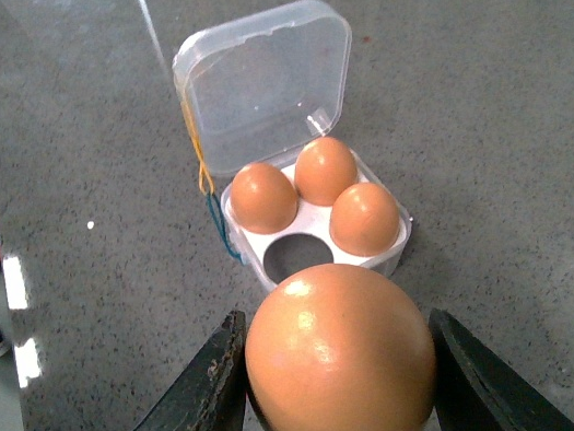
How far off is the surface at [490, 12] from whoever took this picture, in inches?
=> Roughly 19.5 inches from the viewpoint.
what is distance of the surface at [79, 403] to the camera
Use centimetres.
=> About 24.4 centimetres.
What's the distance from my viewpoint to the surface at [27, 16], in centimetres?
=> Depth: 56.7 centimetres.
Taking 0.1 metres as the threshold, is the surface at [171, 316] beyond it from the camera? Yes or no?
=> Yes.
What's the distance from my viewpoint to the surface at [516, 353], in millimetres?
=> I'd say 245 millimetres.
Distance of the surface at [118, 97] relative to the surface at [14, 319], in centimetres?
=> The distance is about 23.8 centimetres.
